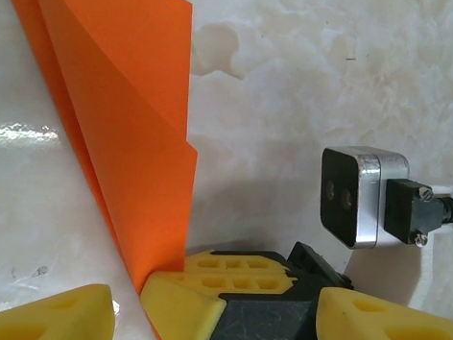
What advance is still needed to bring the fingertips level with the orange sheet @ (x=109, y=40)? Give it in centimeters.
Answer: 10 centimetres
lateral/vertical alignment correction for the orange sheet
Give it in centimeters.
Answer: left by 5 centimetres; up by 5 centimetres
